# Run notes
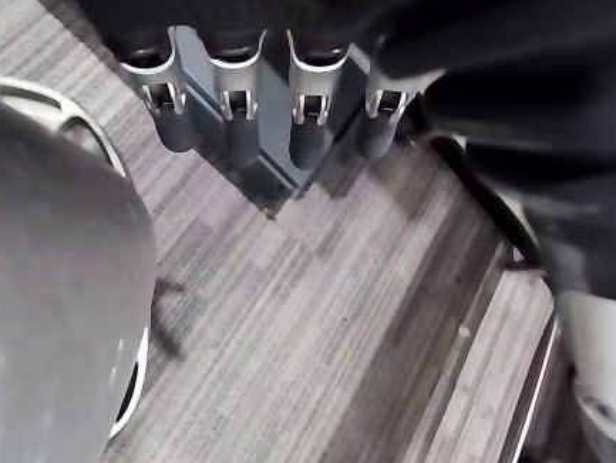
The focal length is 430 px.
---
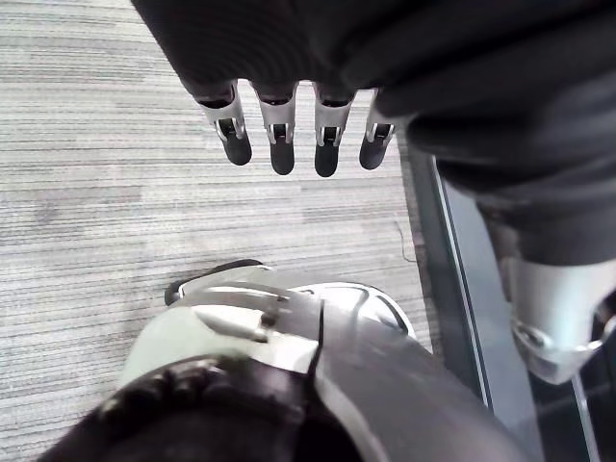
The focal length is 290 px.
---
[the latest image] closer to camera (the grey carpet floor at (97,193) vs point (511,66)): point (511,66)
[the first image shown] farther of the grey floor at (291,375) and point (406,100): grey floor at (291,375)
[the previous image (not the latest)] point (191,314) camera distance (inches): 25
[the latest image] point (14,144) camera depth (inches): 20
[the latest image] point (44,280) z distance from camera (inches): 19
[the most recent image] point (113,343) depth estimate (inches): 20
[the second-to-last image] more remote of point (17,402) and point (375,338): point (375,338)
